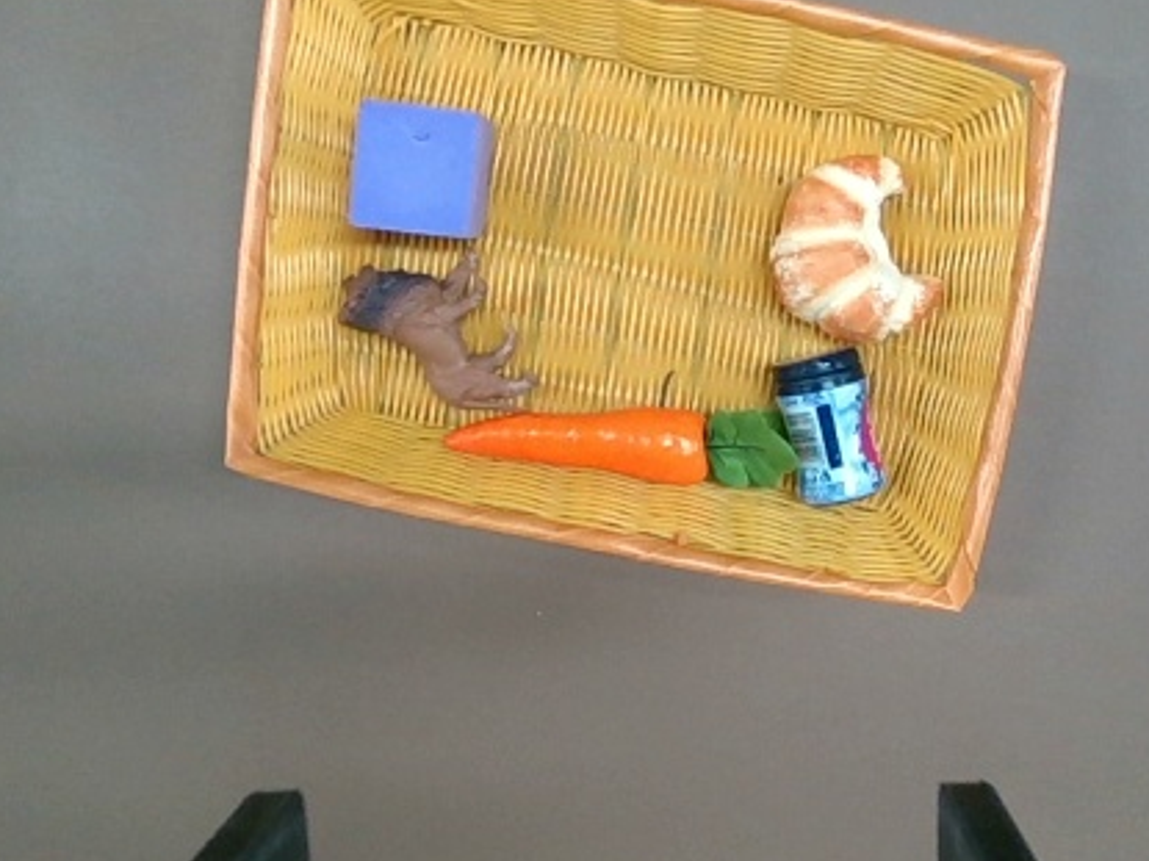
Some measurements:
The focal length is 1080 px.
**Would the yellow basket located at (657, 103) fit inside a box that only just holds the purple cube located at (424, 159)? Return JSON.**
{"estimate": "no"}

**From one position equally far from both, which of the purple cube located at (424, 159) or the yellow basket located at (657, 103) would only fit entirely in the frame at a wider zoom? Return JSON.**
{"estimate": "the yellow basket"}

